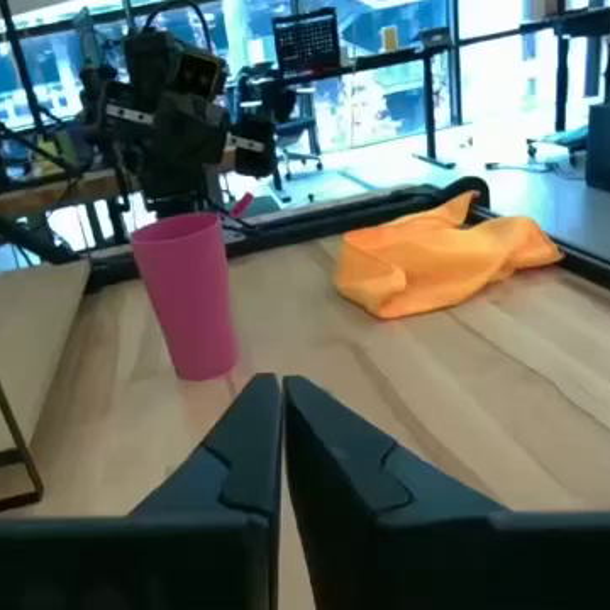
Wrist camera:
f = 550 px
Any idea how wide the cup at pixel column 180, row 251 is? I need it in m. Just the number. 0.063
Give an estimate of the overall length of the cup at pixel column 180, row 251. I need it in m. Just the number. 0.143
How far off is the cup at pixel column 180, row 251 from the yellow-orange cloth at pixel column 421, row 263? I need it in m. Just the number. 0.264
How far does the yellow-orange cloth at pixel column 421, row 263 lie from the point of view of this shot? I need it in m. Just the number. 0.557
